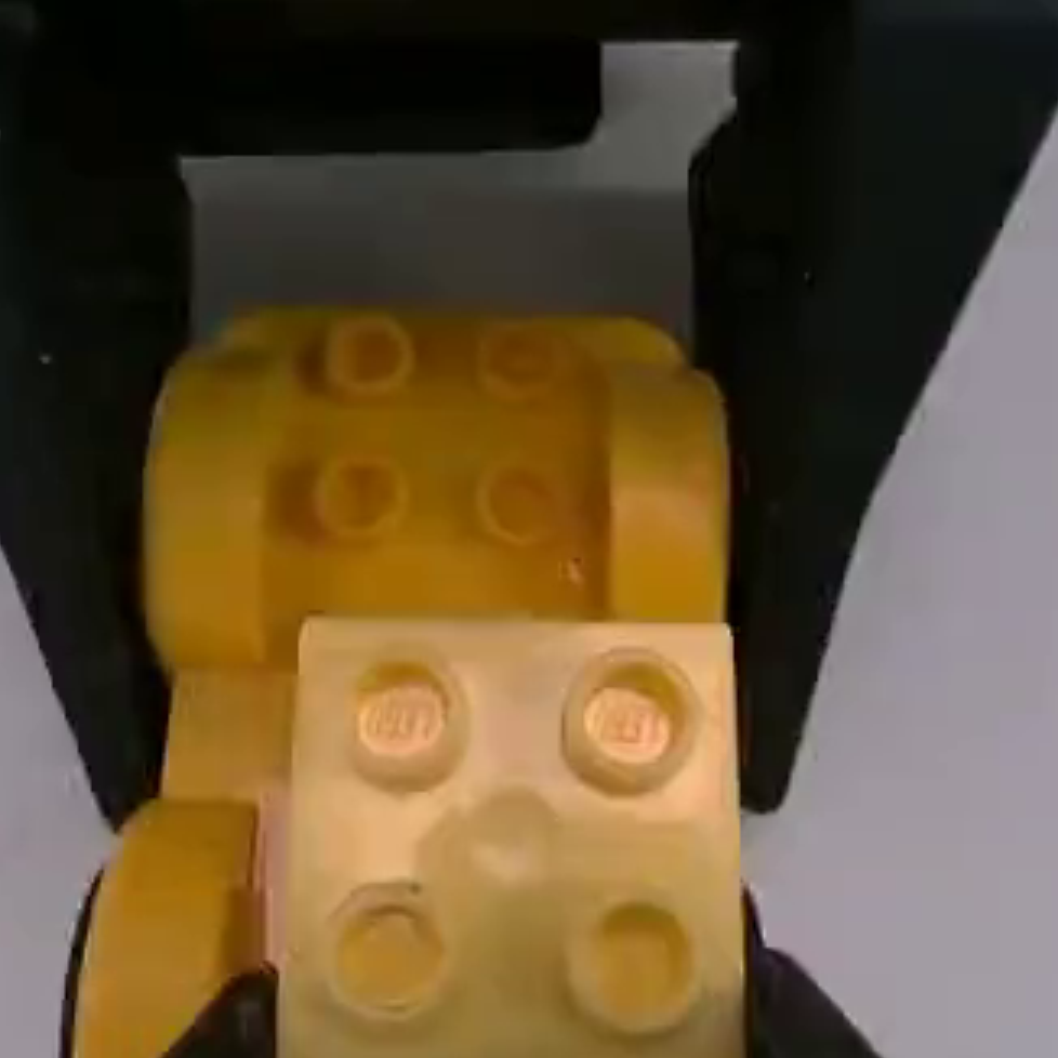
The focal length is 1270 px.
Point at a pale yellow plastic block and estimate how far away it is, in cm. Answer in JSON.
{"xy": [504, 946], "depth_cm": 8.7}
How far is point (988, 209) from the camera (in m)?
0.10
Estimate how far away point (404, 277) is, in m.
0.17
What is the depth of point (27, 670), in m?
0.14
